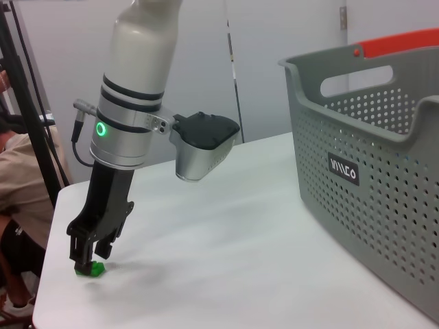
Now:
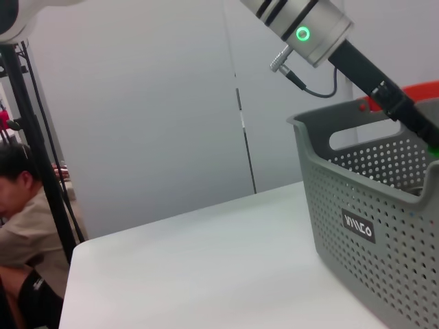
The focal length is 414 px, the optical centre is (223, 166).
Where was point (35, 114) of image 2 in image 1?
[18, 55]
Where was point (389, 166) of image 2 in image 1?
[379, 115]
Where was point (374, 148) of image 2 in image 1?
[365, 96]
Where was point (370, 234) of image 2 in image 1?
[354, 177]
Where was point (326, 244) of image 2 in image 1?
[310, 189]
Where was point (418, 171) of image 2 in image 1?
[406, 122]
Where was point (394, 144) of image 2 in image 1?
[385, 93]
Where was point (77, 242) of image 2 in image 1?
[63, 187]
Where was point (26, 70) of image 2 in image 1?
[8, 9]
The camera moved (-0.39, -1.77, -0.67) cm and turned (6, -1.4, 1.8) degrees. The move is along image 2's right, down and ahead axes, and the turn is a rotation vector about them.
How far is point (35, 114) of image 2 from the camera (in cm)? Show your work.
Match in image 1: (18, 55)
Lens distortion: small
With the camera's turn undone = (18, 55) rotated by (-6, 1.4, -1.8) degrees = (32, 107)
Shift in y = 107 - 114 = -7 px, too small to triangulate
Depth by eye: about 111.3 cm
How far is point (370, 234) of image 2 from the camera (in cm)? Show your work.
Match in image 1: (354, 177)
Lens distortion: small
With the camera's turn undone = (354, 177) rotated by (-6, 1.4, -1.8) degrees = (367, 217)
Shift in y = 217 - 234 = -17 px
Pixels from centre = 217 - 166 = 51 px
Depth = (focal length * move down - pixels from centre * move ahead) / shift = (414 * (-1.77) - 51 * (-0.67)) / (-17) = (-732.78 - (-34.17)) / (-17) = -698.61 / (-17) = 41.1 cm
